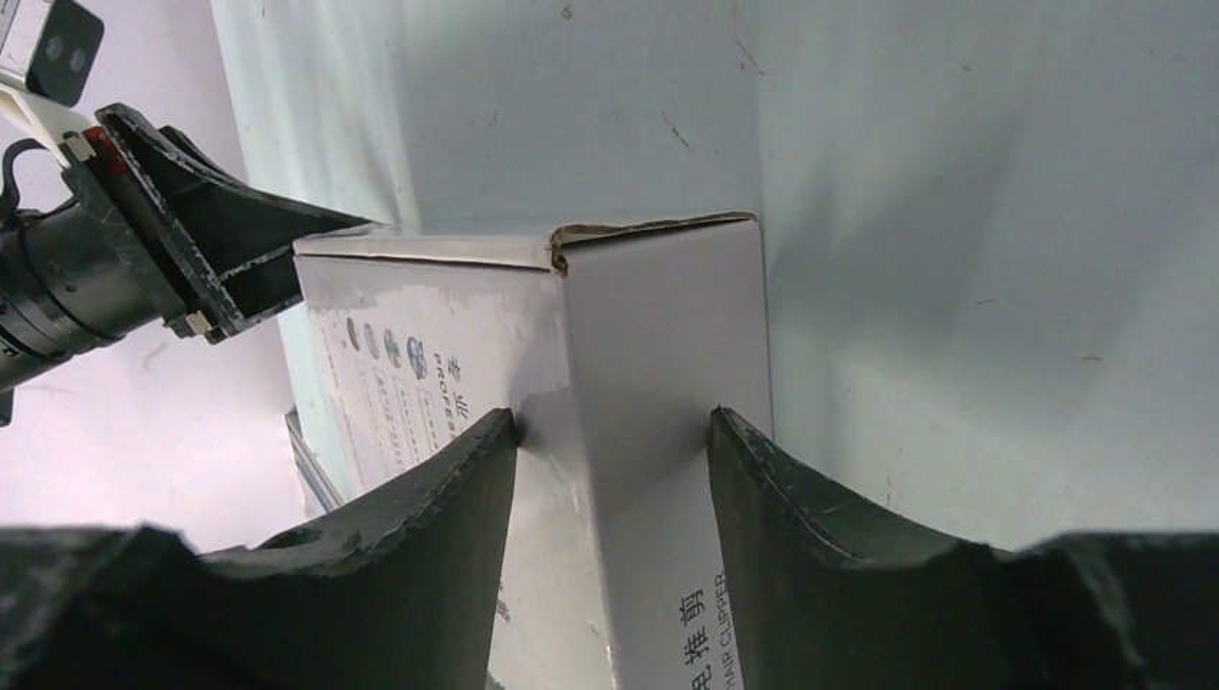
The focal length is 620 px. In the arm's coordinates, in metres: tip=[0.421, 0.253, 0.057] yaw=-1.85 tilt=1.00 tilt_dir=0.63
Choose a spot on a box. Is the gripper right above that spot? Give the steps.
Box: at (653, 329)
Where the gripper would land: (612, 418)
Gap right in the image ≈ 0.013 m
Gap up in the image ≈ 0.026 m
Image right, in the arm's axes = (cos(yaw), sin(yaw)) = (cos(-1.85), sin(-1.85)) = (-0.276, -0.961)
Image up, in the arm's axes = (-sin(yaw), cos(yaw)) = (0.961, -0.276)
Move = gap right × image right + gap up × image up = 0.013 × (-0.276, -0.961) + 0.026 × (0.961, -0.276) = (0.021, -0.020) m
Target = tip + move = (0.421, 0.253) + (0.021, -0.020) = (0.442, 0.233) m
Distance to move = √(0.021² + (-0.020)²) = 0.029 m
Lined up (within 0.02 m)? 0.029 ≥ 0.02, so no
